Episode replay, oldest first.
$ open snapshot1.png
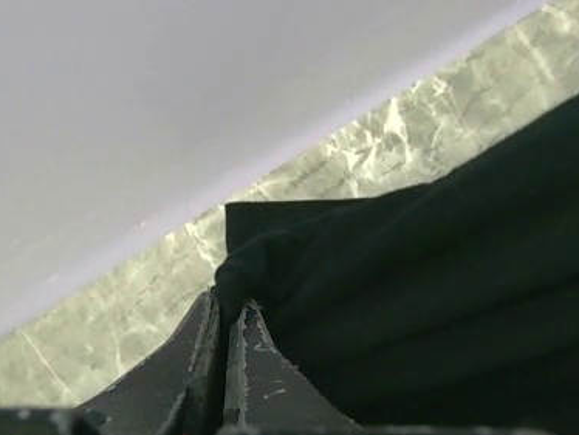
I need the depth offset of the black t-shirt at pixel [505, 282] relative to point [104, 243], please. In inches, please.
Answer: Roughly -2.5 inches.
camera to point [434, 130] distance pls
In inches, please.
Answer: Roughly 10.5 inches.
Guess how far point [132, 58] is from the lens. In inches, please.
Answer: Roughly 8.0 inches.
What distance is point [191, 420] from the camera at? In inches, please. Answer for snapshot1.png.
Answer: Roughly 3.0 inches.
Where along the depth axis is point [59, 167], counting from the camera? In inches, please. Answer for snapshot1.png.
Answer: Roughly 8.6 inches.
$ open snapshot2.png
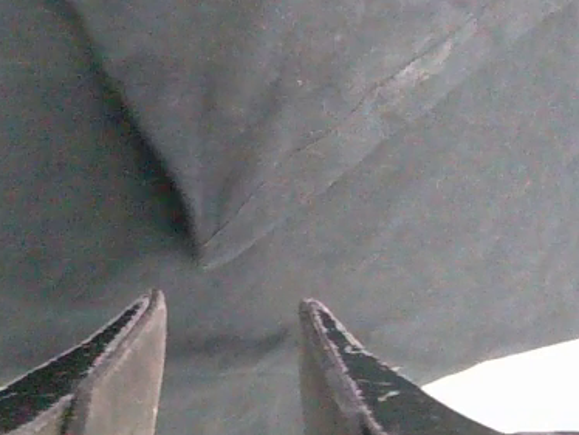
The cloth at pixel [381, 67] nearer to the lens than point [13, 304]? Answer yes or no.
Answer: No.
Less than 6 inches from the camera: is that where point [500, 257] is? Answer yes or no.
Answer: No.
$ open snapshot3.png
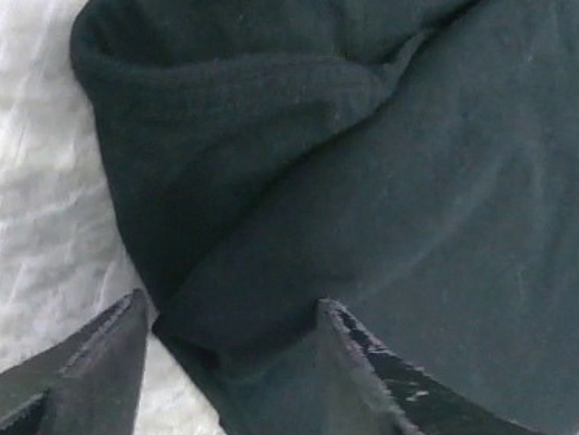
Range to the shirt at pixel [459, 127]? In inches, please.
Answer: Roughly 7.3 inches.
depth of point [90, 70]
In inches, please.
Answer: Roughly 4.9 inches.
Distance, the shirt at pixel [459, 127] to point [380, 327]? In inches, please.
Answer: Roughly 2.8 inches.
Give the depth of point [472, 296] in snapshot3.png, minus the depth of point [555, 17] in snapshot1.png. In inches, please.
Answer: -2.3 inches.
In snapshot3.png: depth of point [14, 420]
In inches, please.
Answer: Roughly 2.8 inches.
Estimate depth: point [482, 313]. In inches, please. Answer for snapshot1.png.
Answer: Roughly 7.9 inches.
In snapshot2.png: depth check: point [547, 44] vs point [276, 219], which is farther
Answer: Point [547, 44].
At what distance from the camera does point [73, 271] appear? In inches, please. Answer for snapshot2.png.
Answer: Roughly 6.2 inches.
